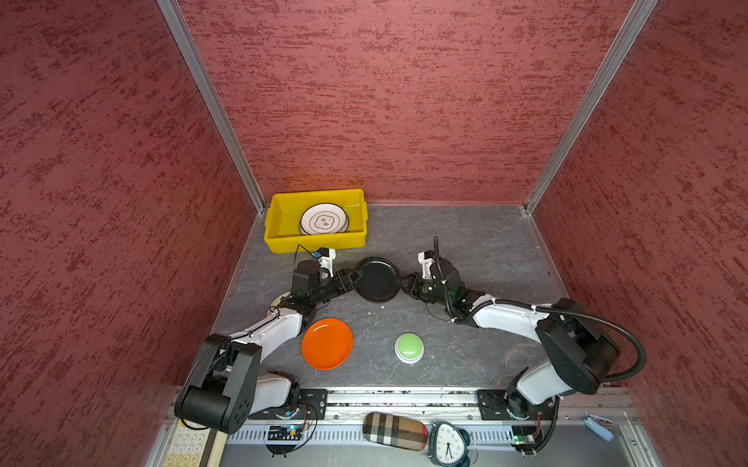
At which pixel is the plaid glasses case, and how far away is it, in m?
(388, 429), 0.688 m
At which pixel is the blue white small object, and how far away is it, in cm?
(604, 427), 71.6 cm
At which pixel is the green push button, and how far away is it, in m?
(409, 348), 0.833 m
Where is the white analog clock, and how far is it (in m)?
(448, 444), 0.665 m
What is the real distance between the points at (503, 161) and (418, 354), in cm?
79.4
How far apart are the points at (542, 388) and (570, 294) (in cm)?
57.4
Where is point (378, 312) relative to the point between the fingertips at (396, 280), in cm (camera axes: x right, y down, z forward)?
-5.6, 11.6, 5.7
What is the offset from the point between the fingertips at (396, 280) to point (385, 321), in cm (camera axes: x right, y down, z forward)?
-3.4, 13.9, 3.3
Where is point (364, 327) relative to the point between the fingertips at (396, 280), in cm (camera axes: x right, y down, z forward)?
-9.9, 15.4, 2.2
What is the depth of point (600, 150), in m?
0.891
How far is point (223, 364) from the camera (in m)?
0.474
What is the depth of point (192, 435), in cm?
68.7
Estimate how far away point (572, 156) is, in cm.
102.7
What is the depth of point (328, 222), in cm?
112.6
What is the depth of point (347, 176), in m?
1.167
